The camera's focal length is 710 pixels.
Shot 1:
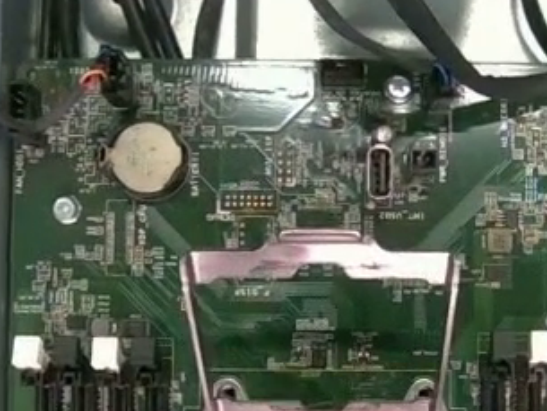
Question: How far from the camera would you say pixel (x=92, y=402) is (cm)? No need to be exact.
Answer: 20 centimeters

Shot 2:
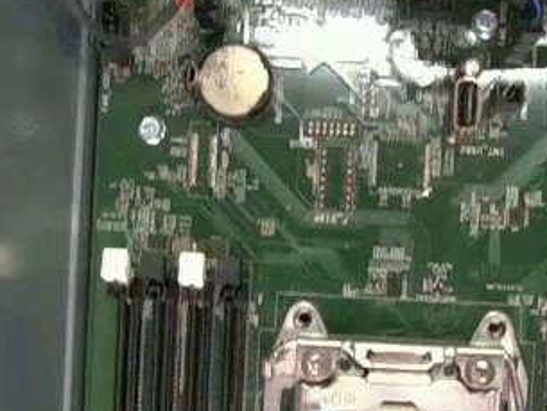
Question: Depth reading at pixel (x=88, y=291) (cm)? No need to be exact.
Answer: 21 centimeters

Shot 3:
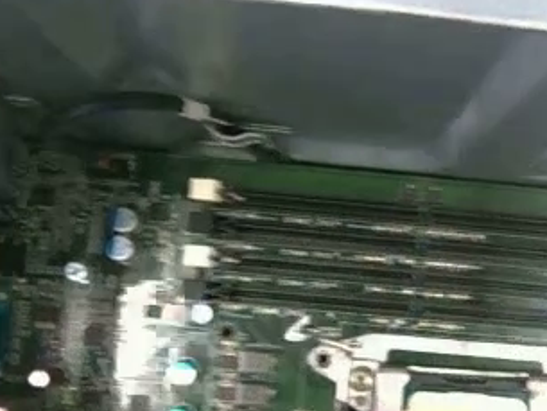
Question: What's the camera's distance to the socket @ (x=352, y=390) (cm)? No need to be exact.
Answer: 23 centimeters

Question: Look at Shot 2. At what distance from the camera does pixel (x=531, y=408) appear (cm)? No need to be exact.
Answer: 20 centimeters

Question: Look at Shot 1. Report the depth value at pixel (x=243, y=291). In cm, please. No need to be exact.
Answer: 20 centimeters

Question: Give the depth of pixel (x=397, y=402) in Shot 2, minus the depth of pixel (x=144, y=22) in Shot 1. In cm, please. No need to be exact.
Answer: -4 centimeters

